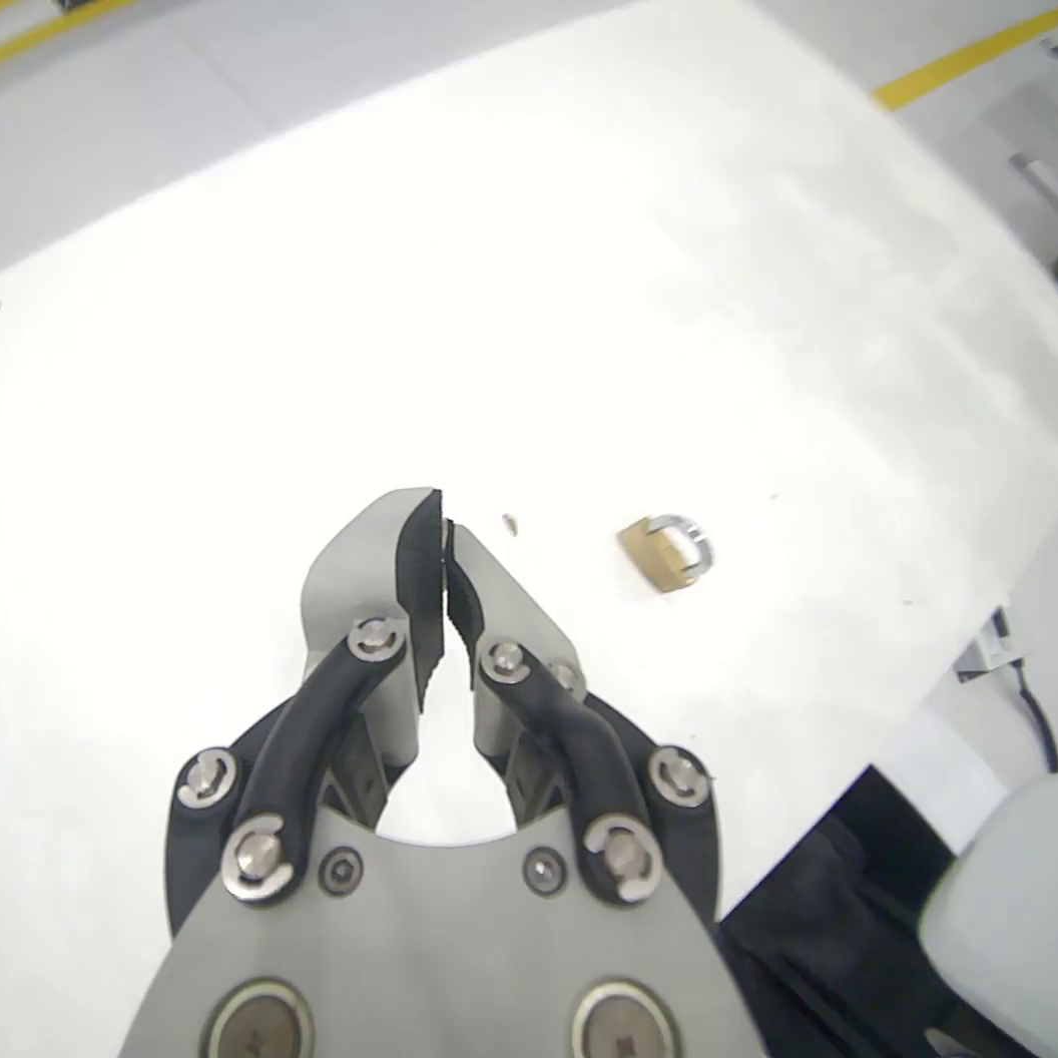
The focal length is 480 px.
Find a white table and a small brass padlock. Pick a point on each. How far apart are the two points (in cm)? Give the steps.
White table: at (272, 303), depth ≈ 31.3 cm
Small brass padlock: at (664, 553), depth ≈ 26.2 cm
Offset in the image plane ≈ 28.9 cm
Depth offset = 31.3 − 26.2 = 5.1 cm
Straight-line distance = √(offset in the image plane² + depth offset²) = √(28.9² + 5.1²) = 29.3 cm
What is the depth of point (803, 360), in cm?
34.0
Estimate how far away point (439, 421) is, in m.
0.30
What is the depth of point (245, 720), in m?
0.25
